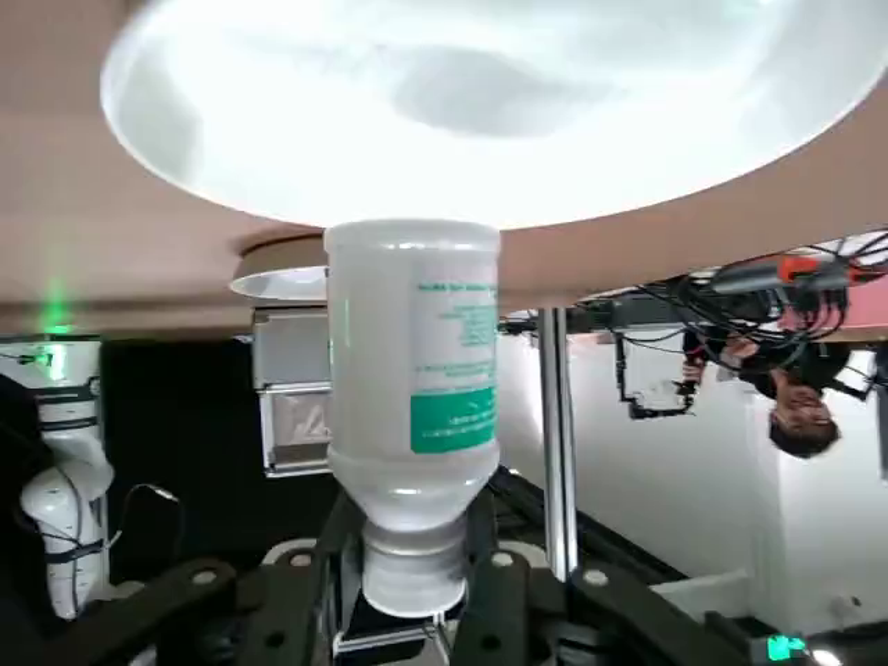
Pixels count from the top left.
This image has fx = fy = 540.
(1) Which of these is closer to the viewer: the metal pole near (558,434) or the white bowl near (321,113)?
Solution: white bowl
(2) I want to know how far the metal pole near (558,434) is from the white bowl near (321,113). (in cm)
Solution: 84.1
